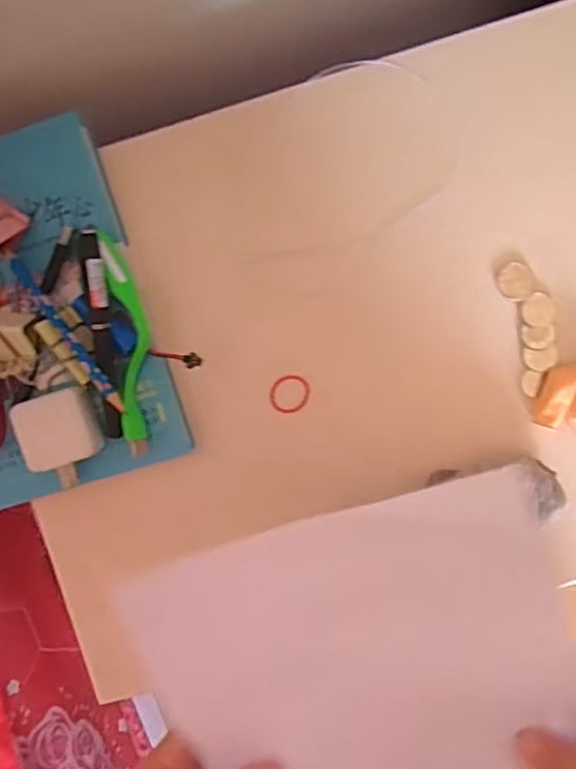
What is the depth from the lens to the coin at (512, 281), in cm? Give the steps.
Opposite edges: (514, 260), (514, 302)
Actual size across the view ≈ 2.9 cm
Size in the image = 302 - 260 = 42 px
Focal length ≈ 650 px
Depth = focal length · actual size / size in the image = 650 · 2.9 / 42 = 44.9 cm
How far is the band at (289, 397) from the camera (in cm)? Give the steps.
Opposite edges: (268, 394), (311, 394)
Actual size across the view ≈ 3.1 cm
Size in the image = 311 - 268 = 43 px
Depth = focal length · actual size / size in the image = 650 · 3.1 / 43 = 46.9 cm
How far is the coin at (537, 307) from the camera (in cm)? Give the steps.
Opposite edges: (519, 309), (556, 309)
Actual size across the view ≈ 2.5 cm
Size in the image = 556 - 519 = 37 px
Depth = focal length · actual size / size in the image = 650 · 2.5 / 37 = 43.9 cm
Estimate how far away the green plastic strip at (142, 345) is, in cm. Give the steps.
Opposite edges: (106, 235), (133, 447)
Actual size across the view ≈ 14.3 cm
Size in the image = √((133 - 106)² + (447 - 235)²) = 214 px
Depth = focal length · actual size / size in the image = 650 · 14.3 / 214 = 43.4 cm
